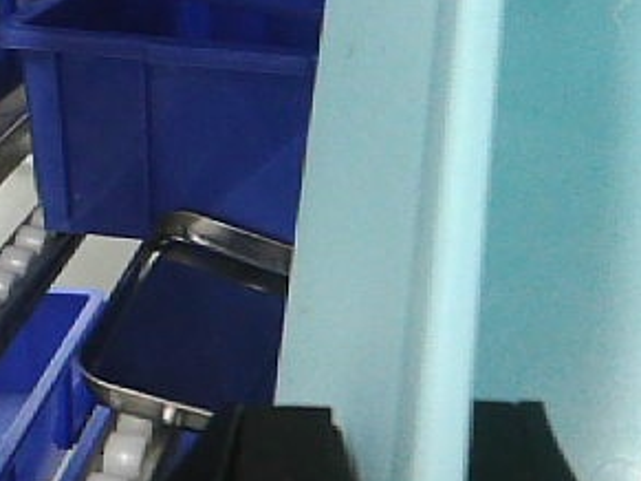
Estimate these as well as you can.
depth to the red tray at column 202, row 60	Red tray not found
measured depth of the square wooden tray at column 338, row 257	Not in this picture
steel-rimmed tray (x, y)	column 199, row 318
